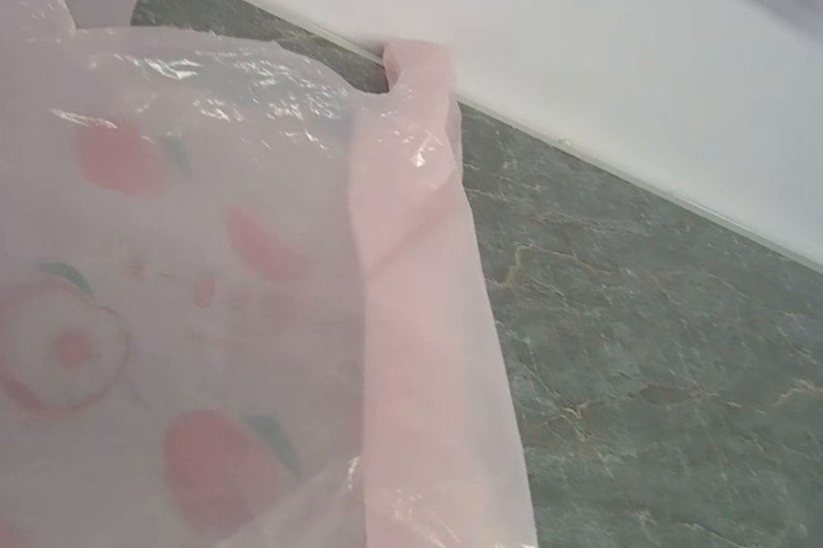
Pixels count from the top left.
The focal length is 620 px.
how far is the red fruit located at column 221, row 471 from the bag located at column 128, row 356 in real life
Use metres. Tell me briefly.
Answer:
Close to 0.070 metres.
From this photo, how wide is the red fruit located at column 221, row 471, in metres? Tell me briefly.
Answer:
Close to 0.047 metres.
